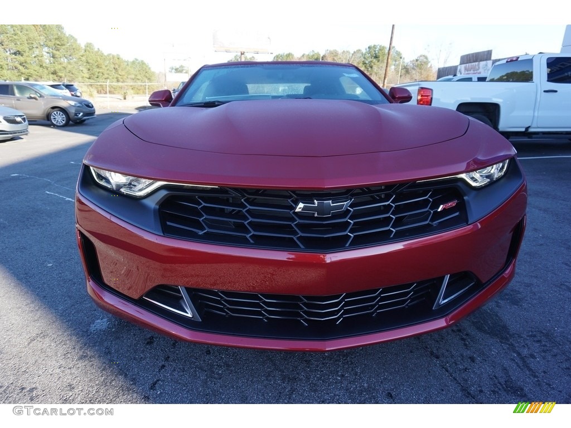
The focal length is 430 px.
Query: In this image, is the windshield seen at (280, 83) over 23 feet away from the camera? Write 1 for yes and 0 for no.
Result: 0
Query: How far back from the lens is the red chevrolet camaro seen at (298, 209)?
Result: 5.3 feet
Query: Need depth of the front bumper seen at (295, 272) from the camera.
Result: 5.3 feet
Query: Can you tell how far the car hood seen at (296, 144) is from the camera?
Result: 5.7 feet
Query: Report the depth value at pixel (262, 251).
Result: 5.2 feet
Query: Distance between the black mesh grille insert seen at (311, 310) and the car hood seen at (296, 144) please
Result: 2.2 feet
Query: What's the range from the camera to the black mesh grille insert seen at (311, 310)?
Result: 5.7 feet
